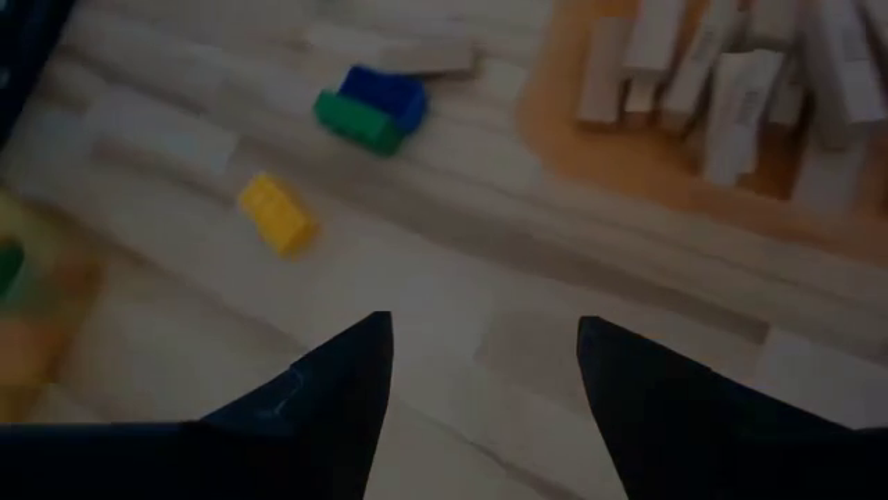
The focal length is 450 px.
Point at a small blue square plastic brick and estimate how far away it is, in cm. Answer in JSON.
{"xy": [393, 92], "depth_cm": 32.7}
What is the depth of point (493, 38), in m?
0.34
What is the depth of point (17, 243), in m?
0.36
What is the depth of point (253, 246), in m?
0.37
